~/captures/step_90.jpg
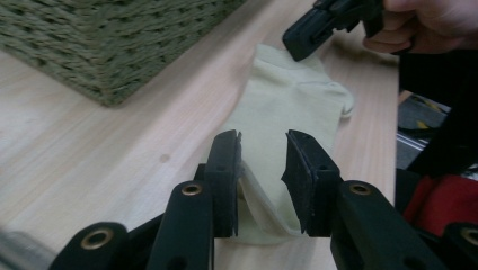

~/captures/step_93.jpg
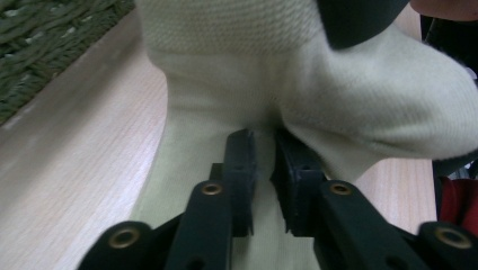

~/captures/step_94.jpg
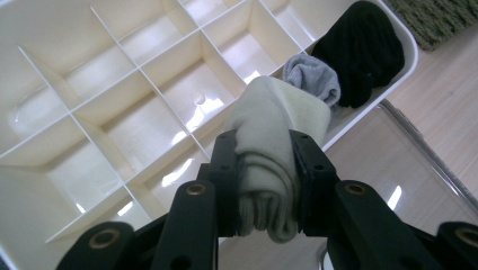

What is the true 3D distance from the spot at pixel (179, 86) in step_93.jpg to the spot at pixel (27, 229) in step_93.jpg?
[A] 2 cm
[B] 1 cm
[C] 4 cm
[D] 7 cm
D
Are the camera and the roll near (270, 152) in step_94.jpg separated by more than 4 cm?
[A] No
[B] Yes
B
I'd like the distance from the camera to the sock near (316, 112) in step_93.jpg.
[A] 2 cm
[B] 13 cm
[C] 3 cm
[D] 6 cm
D
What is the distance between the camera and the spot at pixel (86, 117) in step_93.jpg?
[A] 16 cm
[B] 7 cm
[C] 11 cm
C
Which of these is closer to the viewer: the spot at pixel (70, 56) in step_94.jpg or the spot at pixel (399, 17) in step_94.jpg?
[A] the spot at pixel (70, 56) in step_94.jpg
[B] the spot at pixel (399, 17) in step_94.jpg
A
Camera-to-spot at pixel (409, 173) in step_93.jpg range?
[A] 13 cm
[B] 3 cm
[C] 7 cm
A
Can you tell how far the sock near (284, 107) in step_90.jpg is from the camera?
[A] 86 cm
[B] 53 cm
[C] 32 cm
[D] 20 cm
D
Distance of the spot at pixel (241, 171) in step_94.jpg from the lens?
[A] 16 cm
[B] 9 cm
B
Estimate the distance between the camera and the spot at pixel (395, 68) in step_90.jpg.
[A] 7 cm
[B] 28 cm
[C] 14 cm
B
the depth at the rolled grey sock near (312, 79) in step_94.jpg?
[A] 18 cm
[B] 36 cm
A
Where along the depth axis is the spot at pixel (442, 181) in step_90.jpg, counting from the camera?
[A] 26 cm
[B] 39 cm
A
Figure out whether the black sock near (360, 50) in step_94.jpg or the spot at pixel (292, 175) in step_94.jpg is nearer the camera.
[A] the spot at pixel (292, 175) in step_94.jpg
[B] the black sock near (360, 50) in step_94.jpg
A
